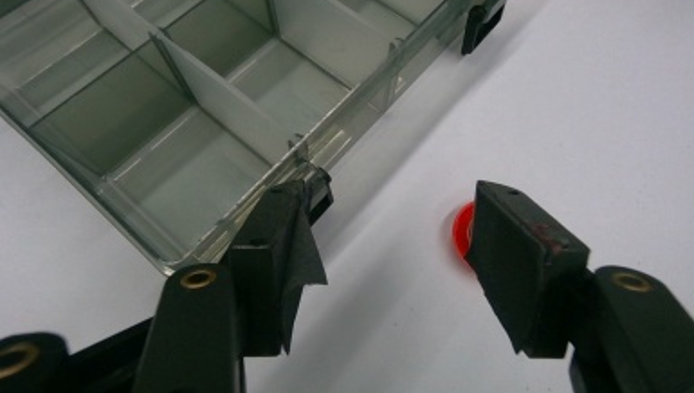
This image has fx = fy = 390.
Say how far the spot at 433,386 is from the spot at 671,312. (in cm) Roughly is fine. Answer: 9 centimetres
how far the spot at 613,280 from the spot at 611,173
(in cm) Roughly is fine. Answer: 12 centimetres
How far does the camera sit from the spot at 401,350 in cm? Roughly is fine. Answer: 13 centimetres
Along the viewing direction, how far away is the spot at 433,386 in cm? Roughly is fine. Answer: 13 centimetres
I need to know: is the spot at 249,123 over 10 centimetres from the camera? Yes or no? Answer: yes
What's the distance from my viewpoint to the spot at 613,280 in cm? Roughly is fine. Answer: 6 centimetres
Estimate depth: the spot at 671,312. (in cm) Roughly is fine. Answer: 6 centimetres
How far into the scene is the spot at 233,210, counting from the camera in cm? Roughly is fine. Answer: 9 centimetres
